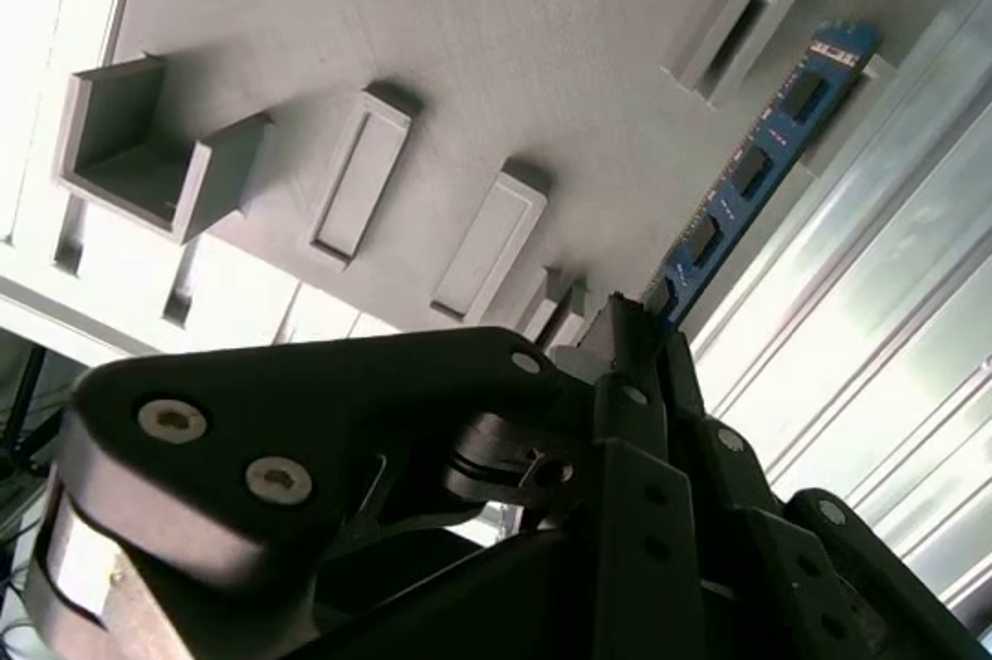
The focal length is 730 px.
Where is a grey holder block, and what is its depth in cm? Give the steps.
Pixel: (363, 158)
Opposite edges: (323, 254), (392, 94)
Size in the image = √((392 − 323)² + (254 − 94)²) = 174 px
Real size ≈ 5.7 cm
Distance = focal length × real size / size in the image = 730 × 5.7 / 174 = 23.9 cm
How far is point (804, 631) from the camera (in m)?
0.083
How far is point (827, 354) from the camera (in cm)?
27.7
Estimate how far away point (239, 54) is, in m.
0.219
